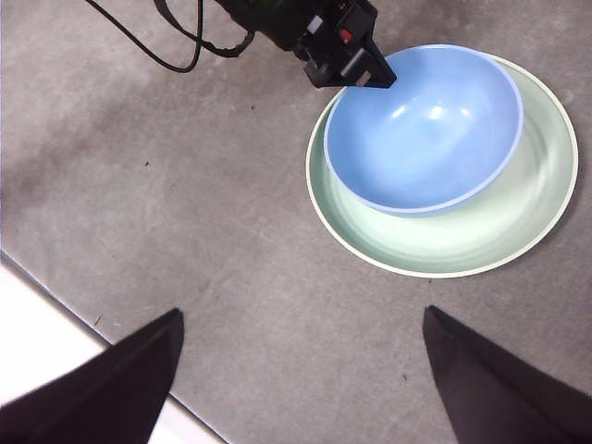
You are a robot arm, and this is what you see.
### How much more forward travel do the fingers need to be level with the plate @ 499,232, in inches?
Roughly 7.2 inches

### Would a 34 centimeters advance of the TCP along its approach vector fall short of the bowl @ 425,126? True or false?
False

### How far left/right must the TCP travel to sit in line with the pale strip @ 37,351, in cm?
Left 23.7 centimeters

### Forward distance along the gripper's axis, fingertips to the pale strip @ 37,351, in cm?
Roughly 20.2 centimeters

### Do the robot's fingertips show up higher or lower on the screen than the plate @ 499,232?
Lower

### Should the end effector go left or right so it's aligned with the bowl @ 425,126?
Right

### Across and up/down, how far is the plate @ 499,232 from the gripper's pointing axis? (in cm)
Right 14.5 centimeters, down 4.8 centimeters

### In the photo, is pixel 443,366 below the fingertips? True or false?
True

